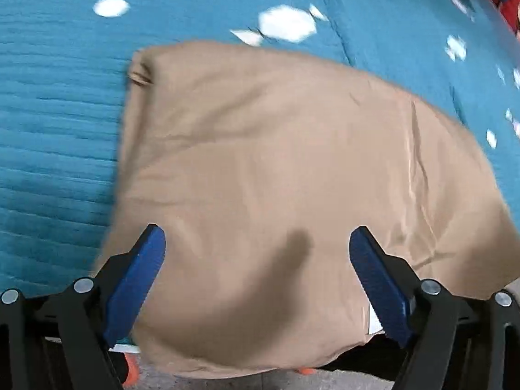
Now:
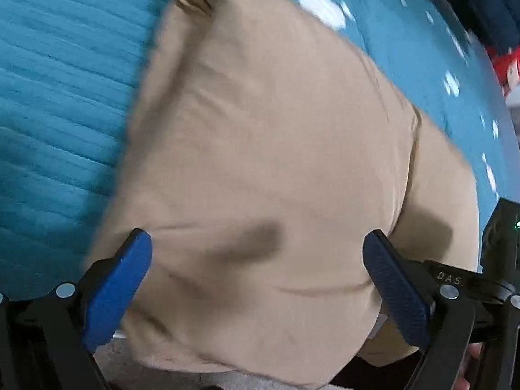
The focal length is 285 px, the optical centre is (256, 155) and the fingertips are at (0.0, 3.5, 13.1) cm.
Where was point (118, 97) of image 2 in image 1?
[106, 171]
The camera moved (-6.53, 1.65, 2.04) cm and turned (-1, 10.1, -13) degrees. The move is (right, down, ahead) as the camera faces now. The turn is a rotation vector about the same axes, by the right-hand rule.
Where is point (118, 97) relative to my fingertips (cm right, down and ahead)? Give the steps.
Same point in image 1: (106, 171)
Lens distortion: too large to triangulate
Depth ≈ 16.4 cm
Right of the camera ≈ -8.8 cm
Down from the camera ≈ -3.7 cm
Offset = (right, down, depth) - fingertips = (-8.8, -3.7, 16.4) - (0.0, 3.5, 13.1) = (-8.8, -7.2, 3.3) cm
Is that point where the fingertips would close? no
